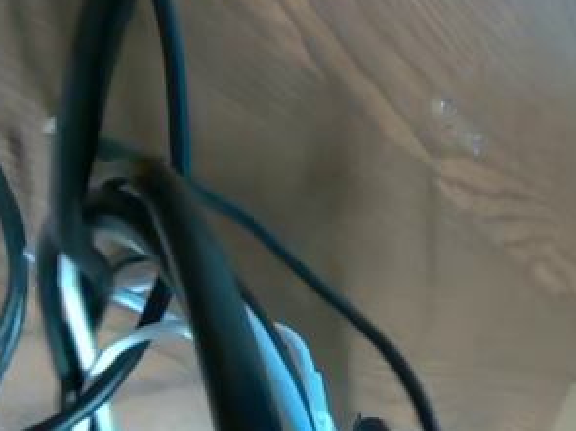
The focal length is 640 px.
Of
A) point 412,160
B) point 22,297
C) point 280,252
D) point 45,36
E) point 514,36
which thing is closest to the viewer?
point 45,36

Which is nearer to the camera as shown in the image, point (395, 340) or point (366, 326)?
point (366, 326)

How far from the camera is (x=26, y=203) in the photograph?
0.894ft

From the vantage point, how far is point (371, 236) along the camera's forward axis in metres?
0.436

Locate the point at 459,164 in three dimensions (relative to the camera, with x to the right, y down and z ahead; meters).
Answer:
(0.133, -0.039, 0.484)

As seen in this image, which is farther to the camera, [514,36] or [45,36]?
[514,36]

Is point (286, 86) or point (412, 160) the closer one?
point (286, 86)

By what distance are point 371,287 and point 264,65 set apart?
0.192 m

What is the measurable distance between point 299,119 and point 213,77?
0.064 meters

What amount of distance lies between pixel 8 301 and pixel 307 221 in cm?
17.5

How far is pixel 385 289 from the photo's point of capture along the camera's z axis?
0.466m

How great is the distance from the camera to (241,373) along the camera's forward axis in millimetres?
67

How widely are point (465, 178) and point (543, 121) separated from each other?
0.120 m

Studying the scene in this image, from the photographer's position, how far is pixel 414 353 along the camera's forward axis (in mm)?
522

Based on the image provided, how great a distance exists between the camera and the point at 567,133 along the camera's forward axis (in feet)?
1.939

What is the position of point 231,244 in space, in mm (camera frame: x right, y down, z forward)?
(-31, 16, 355)

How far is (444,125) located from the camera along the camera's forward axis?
1.493ft

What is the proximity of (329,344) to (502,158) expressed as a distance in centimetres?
22.2

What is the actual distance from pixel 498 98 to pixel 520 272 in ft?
0.653

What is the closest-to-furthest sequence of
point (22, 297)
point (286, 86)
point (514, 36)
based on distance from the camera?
1. point (22, 297)
2. point (286, 86)
3. point (514, 36)

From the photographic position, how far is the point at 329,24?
1.162 ft

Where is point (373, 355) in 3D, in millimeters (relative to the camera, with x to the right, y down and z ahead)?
(66, 108, 482)

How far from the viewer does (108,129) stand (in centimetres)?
28.7
